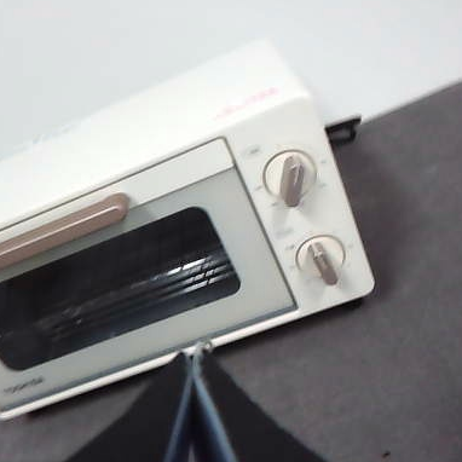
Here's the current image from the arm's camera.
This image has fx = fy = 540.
Find the left/right offset of the beige handle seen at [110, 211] relative to the tips of the gripper. I need it in mm. Use signs: + is right.

-57

What distance along the pointing axis separates the jaws from the beige handle in mm?

237

